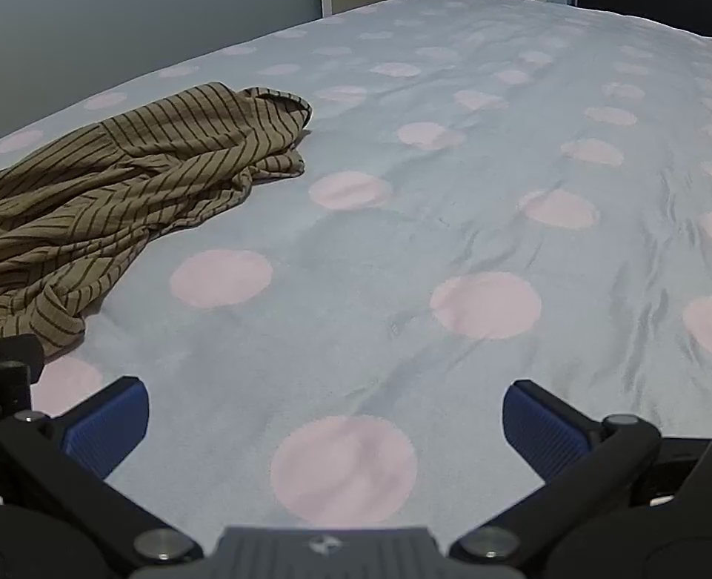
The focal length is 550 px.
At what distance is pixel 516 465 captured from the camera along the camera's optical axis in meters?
0.26

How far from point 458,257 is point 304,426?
0.18 meters

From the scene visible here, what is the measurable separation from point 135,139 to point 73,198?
0.348 feet

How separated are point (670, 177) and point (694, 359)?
0.27 metres

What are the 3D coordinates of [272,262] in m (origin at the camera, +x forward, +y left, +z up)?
(0.396, 0.060, 0.019)

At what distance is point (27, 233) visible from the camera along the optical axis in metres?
0.38

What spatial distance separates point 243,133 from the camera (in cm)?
51.2

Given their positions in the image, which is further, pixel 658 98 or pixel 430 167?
pixel 658 98

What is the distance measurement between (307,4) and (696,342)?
84.91 inches

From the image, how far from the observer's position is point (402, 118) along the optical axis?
0.60m

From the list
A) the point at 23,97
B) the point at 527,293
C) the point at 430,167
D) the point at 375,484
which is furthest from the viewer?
the point at 23,97

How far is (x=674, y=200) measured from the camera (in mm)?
462

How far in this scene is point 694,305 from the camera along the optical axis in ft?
1.13

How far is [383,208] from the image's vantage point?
0.45 meters

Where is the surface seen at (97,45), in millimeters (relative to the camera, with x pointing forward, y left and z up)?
(1474, 806, 753)

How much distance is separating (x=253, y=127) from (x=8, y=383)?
41.8 cm

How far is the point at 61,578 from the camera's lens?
0.155 ft

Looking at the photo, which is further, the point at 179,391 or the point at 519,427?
the point at 179,391

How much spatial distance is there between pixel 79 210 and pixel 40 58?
4.386ft

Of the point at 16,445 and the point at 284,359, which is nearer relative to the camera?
the point at 16,445

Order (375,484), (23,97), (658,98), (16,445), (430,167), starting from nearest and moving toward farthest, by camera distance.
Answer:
(16,445) → (375,484) → (430,167) → (658,98) → (23,97)

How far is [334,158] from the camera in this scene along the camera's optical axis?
52.8cm

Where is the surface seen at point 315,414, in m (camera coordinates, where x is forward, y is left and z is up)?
(0.292, 0.021, -0.067)
